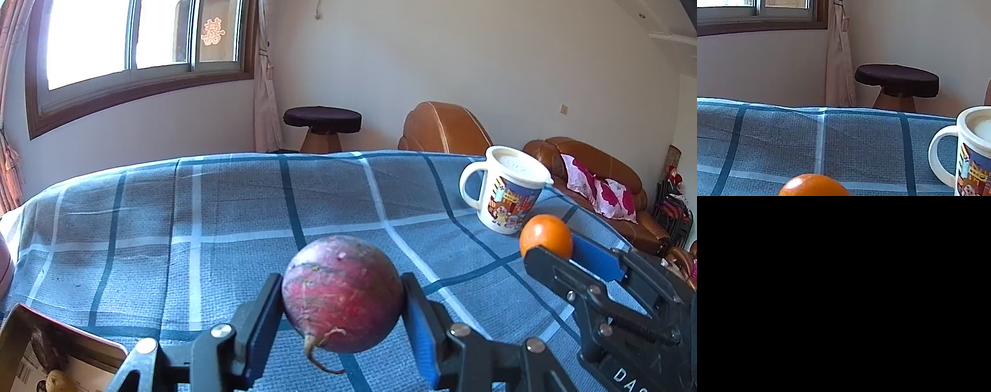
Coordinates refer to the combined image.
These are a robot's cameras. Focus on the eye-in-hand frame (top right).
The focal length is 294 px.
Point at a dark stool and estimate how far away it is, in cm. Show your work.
Pixel: (896, 84)
Edges: (859, 83), (938, 93)
Size in the image = √((938 − 859)² + (93 − 83)²) = 80 px
Actual size ≈ 55.8 cm
Distance = focal length × actual size / size in the image = 294 × 55.8 / 80 = 205.1 cm
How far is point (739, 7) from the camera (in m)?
1.630
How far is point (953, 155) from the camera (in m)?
0.313
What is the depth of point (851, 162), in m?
0.335
